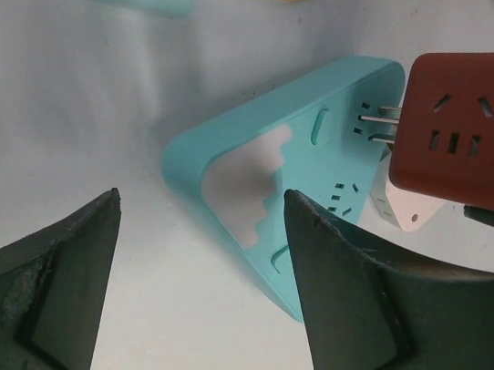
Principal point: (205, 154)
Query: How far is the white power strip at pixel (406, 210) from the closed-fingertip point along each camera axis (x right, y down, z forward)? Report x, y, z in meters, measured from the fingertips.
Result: [0.134, 0.019, 0.083]
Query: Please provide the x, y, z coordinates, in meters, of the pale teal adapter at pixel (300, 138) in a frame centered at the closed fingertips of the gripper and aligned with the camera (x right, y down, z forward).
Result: [0.043, -0.025, 0.006]
